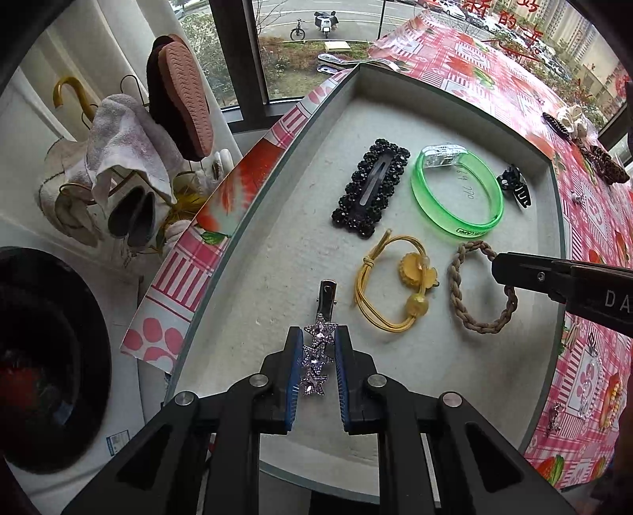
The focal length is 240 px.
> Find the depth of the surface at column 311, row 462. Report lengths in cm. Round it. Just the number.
11
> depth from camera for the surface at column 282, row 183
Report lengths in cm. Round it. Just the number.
14
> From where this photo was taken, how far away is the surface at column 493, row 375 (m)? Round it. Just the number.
0.12
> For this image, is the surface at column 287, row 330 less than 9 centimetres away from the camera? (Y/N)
N
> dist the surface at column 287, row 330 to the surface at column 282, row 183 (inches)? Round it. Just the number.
3
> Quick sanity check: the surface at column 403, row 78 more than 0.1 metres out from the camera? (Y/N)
Y
